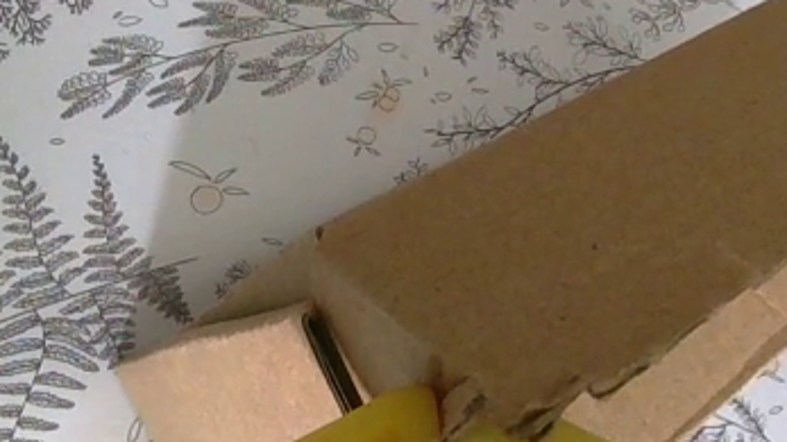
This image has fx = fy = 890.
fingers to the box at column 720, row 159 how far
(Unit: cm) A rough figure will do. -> About 5 cm from the box at column 720, row 159.
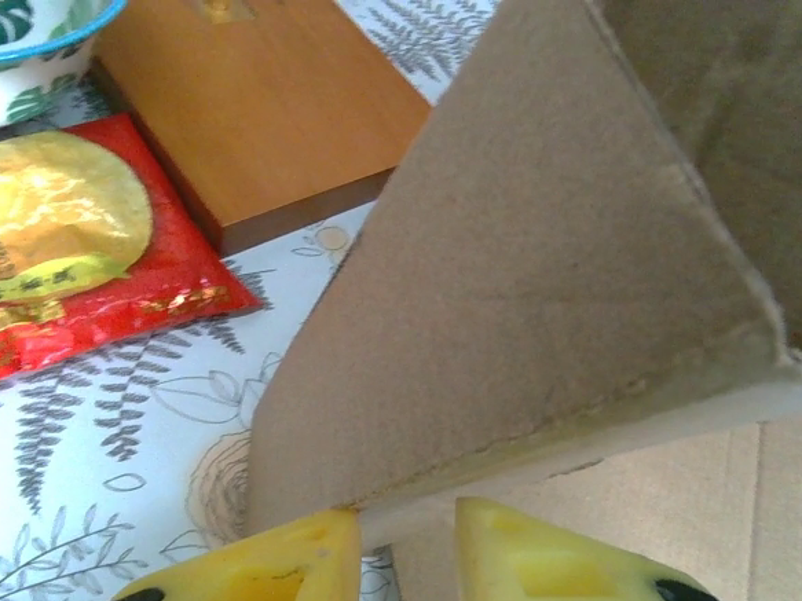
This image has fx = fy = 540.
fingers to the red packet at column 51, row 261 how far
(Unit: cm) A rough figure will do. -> About 12 cm from the red packet at column 51, row 261.
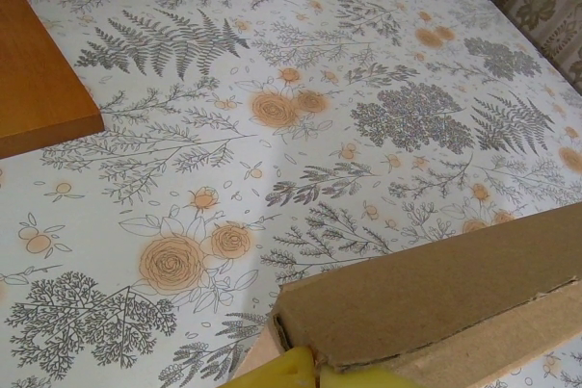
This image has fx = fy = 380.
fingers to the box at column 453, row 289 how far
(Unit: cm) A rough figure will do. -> About 5 cm from the box at column 453, row 289.
